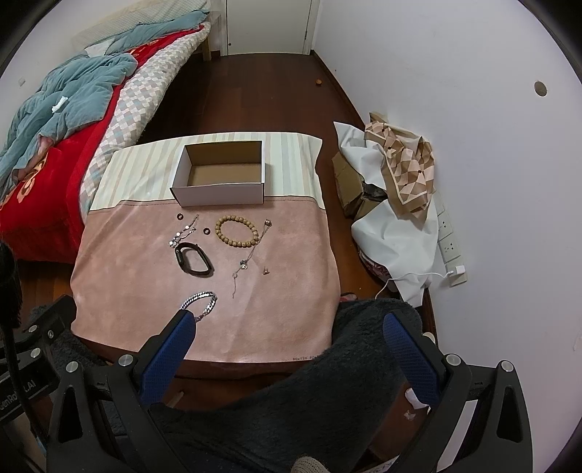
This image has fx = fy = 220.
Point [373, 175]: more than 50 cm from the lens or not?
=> Yes.
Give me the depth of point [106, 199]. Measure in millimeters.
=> 423 mm.
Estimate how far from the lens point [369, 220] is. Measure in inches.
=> 33.0 in.
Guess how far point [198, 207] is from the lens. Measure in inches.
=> 17.4 in.
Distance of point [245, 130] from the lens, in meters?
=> 1.154 m.
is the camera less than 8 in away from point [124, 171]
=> No.
